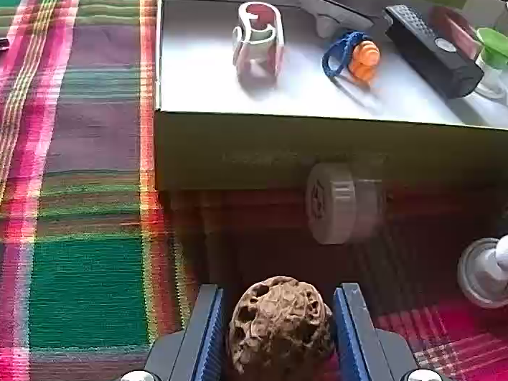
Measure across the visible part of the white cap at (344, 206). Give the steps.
True size ≈ 2.5 cm
Opposite edges: (344, 163), (344, 244)
Apparent size = 244 - 163 = 81 px
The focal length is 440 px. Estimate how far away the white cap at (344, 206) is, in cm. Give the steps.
Depth = focal length * true size / apparent size = 440 * 2.5 / 81 = 13.6 cm
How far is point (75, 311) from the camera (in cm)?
11.8
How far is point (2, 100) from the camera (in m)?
0.164
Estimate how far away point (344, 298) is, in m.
0.112
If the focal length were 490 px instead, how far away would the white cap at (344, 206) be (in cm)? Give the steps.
Depth = focal length * true size / apparent size = 490 * 2.5 / 81 = 15.1 cm
